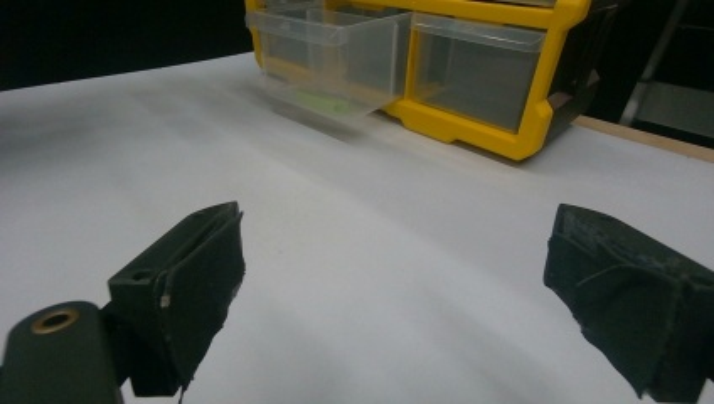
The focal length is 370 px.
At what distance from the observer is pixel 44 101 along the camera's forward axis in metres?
0.416

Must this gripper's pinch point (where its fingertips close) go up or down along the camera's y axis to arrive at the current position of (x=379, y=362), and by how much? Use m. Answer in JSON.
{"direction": "down", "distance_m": 0.065}

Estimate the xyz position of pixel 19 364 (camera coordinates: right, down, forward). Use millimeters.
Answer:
(-48, 23, 52)

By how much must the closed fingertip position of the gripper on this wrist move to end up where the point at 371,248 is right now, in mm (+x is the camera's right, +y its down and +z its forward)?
(0, 22, 112)

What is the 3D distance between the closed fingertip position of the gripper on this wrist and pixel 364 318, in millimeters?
86

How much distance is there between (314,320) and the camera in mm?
179

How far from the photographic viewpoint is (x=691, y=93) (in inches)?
51.98

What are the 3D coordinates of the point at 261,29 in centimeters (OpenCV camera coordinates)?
(-8.4, -15.3, 32.4)

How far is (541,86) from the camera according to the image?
0.888ft

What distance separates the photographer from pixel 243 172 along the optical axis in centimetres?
29.6

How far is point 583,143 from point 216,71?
1.547ft

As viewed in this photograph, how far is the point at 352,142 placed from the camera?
346mm

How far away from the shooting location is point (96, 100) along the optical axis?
42.2cm

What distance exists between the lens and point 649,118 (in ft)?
4.540

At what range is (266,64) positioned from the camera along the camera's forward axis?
35.8 centimetres

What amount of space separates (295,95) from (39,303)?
9.84 inches

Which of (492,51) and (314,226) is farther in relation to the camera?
(492,51)

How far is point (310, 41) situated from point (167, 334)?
0.891 feet

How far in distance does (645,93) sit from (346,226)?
5.201ft

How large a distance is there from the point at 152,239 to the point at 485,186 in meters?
0.239

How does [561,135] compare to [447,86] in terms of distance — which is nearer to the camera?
[447,86]

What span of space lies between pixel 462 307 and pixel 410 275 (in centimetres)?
3.3

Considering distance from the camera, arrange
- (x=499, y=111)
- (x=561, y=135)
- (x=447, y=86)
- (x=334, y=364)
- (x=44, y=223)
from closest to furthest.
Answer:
(x=334, y=364) < (x=44, y=223) < (x=499, y=111) < (x=447, y=86) < (x=561, y=135)

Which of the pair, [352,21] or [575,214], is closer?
[575,214]

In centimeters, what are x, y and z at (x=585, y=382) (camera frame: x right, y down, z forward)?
(9.8, 7.8, 15.6)

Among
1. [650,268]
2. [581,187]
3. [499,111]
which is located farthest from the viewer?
[499,111]

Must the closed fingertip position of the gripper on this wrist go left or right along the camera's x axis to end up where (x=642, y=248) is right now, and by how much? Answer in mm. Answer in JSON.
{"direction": "right", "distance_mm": 47}
